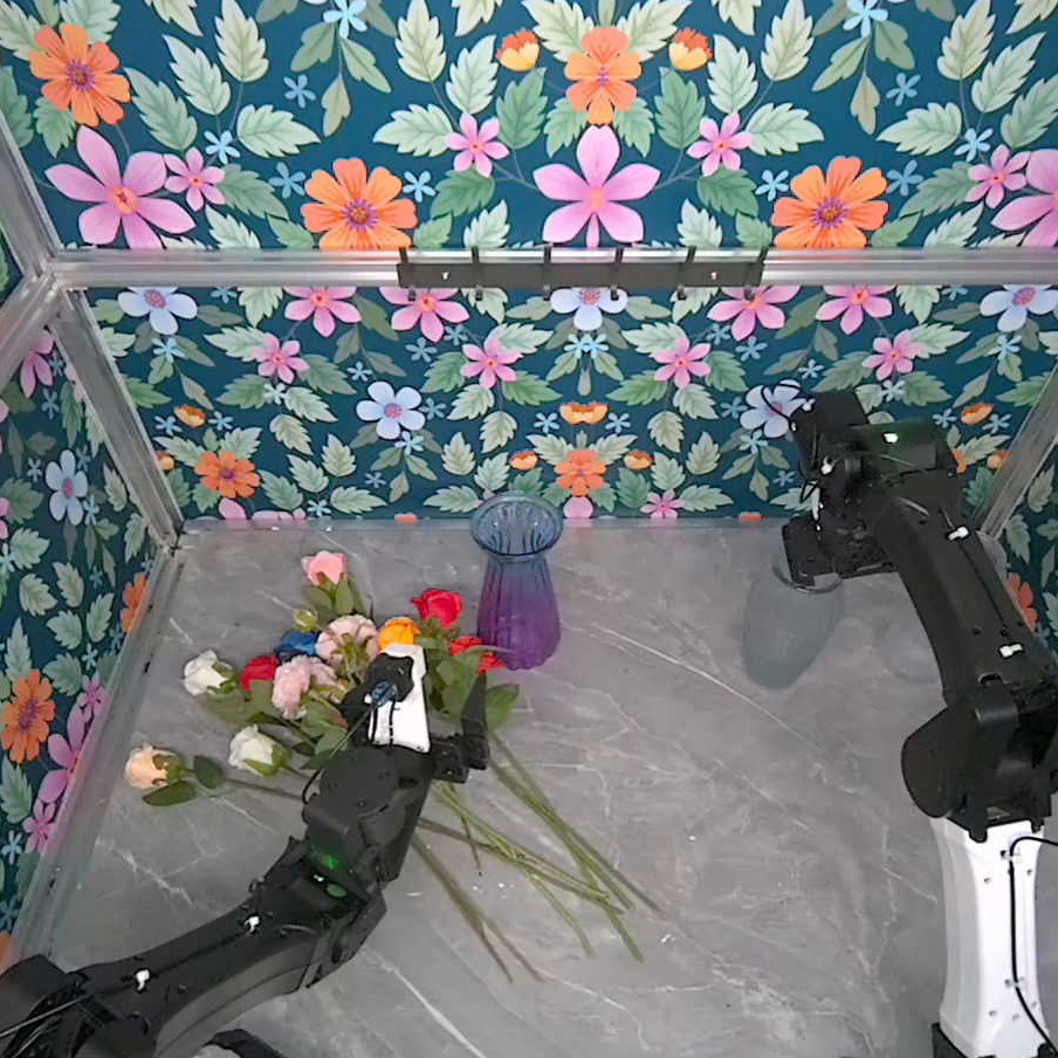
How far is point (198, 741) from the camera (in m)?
1.01
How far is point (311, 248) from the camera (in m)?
0.94
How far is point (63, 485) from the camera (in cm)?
102.1
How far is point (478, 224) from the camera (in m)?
0.92
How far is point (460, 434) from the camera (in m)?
1.15
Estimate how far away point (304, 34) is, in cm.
77.7
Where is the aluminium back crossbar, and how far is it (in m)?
(591, 272), 0.938 m
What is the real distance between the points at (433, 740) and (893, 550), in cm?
39.9
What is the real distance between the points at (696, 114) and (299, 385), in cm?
55.6
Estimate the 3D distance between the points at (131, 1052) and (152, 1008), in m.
0.04
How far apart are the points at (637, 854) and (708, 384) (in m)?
0.58
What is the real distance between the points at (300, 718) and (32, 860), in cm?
32.8
